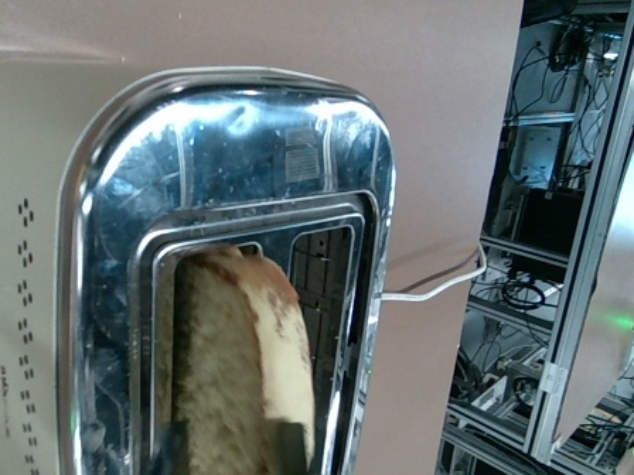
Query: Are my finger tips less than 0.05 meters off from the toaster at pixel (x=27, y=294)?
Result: no
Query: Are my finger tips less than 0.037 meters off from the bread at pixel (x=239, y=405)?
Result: yes
